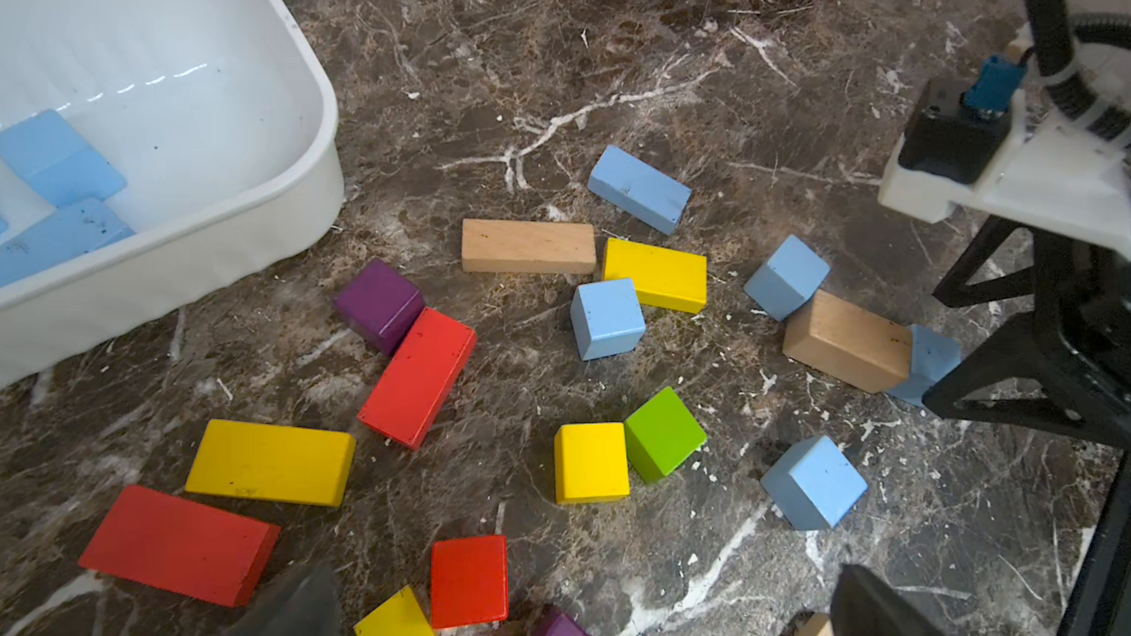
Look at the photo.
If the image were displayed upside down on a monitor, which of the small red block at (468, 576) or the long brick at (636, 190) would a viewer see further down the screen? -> The long brick
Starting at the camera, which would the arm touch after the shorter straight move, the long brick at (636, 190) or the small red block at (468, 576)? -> The small red block
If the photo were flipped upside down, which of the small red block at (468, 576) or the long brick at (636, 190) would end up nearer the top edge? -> The small red block
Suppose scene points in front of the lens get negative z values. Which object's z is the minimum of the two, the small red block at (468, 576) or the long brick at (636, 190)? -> The long brick
